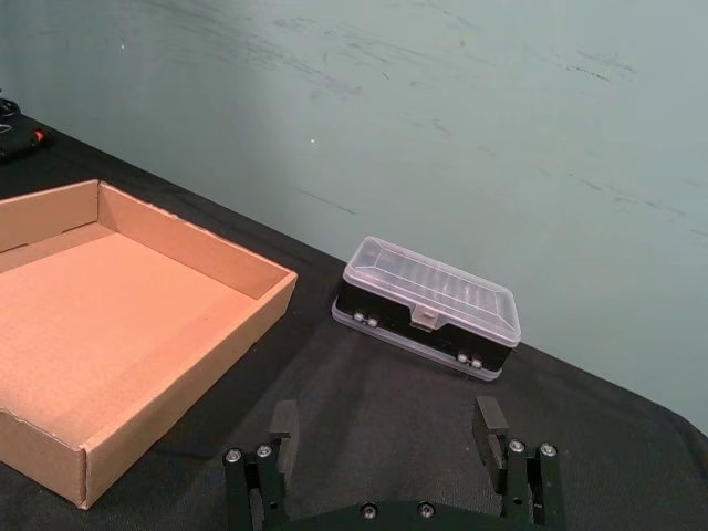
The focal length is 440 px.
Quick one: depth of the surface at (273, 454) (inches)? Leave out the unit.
5.3
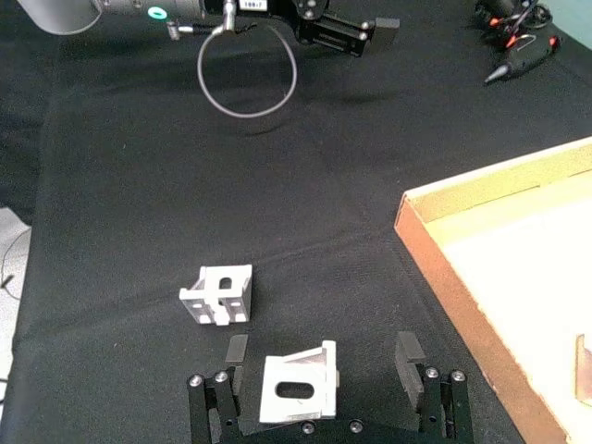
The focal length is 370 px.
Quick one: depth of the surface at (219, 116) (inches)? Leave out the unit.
14.1
